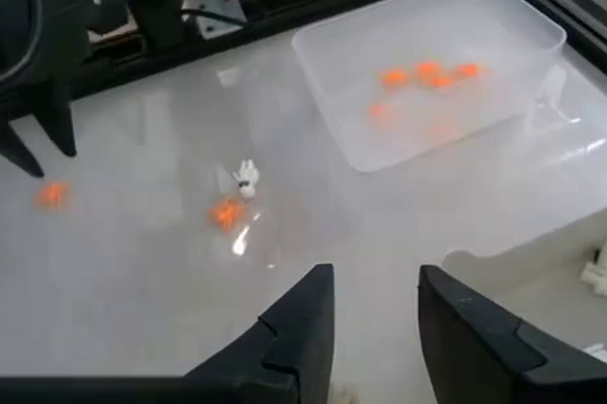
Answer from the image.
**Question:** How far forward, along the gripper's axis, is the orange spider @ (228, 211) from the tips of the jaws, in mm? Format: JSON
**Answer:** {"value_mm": 225}

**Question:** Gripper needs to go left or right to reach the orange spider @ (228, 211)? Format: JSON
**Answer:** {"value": "left"}

